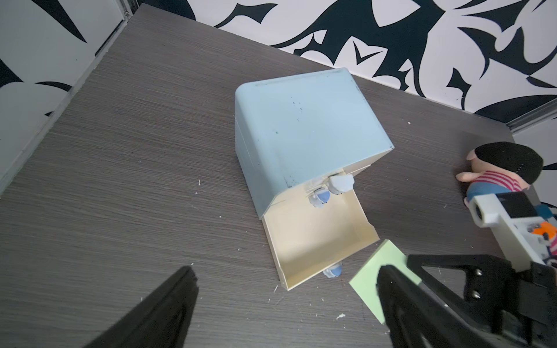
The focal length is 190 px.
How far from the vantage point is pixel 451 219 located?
0.439 m

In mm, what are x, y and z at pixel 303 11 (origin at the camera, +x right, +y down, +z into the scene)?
(46, -341, 454)

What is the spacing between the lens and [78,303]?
0.245 meters

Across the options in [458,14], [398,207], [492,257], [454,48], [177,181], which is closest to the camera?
[492,257]

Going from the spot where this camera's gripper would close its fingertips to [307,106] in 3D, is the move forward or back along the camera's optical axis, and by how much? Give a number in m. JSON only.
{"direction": "forward", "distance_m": 0.144}

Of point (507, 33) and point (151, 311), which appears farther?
point (507, 33)

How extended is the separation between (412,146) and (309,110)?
1.311ft

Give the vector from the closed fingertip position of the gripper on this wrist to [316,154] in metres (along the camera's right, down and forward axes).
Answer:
(0.036, -0.064, 0.121)

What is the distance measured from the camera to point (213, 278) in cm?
28.9

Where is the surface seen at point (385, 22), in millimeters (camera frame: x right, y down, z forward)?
(246, -327, 469)

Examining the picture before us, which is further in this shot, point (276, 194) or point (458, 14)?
point (458, 14)

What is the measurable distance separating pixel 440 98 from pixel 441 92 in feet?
0.082

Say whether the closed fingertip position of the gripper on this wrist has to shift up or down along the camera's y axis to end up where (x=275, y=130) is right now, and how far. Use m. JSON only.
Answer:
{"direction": "up", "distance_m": 0.089}

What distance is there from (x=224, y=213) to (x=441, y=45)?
0.648m

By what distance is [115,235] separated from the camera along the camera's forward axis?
28.2cm

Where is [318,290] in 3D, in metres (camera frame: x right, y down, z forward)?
(0.057, 0.188, 0.317)

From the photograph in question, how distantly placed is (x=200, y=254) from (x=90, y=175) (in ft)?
0.685

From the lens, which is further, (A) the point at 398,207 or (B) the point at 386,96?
(B) the point at 386,96

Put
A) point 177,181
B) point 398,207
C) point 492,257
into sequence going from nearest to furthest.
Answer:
point 492,257, point 177,181, point 398,207

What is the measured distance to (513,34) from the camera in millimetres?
467

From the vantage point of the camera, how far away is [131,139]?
0.341m

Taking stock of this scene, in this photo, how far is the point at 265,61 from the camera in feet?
1.639

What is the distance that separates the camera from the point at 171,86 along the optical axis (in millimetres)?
403

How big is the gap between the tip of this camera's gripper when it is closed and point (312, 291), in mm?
262

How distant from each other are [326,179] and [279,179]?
0.067 meters

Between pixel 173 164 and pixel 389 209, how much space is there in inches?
16.89

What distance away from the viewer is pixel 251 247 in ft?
1.045
